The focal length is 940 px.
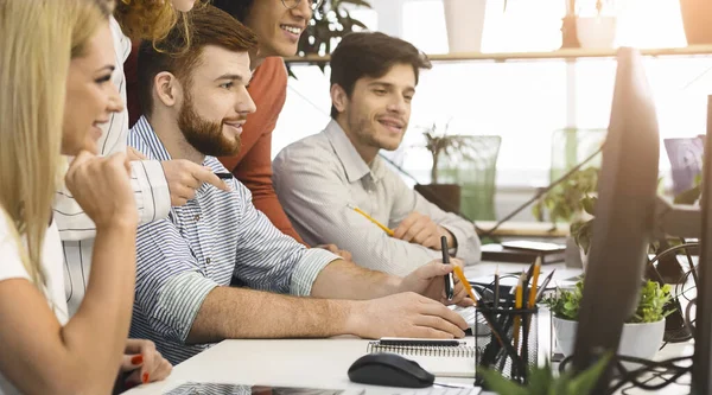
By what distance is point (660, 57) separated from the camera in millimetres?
2822

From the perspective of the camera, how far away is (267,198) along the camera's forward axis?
251 centimetres

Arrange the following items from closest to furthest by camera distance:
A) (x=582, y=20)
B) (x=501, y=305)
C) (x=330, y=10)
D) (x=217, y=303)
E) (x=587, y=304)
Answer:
1. (x=587, y=304)
2. (x=501, y=305)
3. (x=217, y=303)
4. (x=582, y=20)
5. (x=330, y=10)

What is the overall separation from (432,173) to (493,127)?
401 millimetres

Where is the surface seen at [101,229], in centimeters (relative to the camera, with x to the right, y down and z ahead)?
(-31, 4, 112)

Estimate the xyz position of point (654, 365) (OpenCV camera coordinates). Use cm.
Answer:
(31, 17, 97)

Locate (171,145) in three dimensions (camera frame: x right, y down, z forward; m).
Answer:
(-0.37, -0.11, 1.90)

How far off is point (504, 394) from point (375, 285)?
1.27 m

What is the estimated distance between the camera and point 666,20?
9.50 feet

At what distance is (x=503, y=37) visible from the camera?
301 cm

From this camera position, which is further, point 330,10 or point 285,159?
point 330,10

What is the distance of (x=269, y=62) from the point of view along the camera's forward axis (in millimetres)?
2725

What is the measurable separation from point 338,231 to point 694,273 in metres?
1.13

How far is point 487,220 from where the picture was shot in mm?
3268

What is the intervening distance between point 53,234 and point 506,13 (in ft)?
6.90

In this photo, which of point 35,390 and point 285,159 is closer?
point 35,390

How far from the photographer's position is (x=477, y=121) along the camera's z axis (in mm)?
3496

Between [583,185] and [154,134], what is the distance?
1734 mm

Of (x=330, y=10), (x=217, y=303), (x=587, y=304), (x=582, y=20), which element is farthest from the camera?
(x=330, y=10)

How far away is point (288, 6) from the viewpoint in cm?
255

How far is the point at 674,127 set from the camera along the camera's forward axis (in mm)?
3062

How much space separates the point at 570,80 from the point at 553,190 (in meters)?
0.41

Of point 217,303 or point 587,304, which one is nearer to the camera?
point 587,304
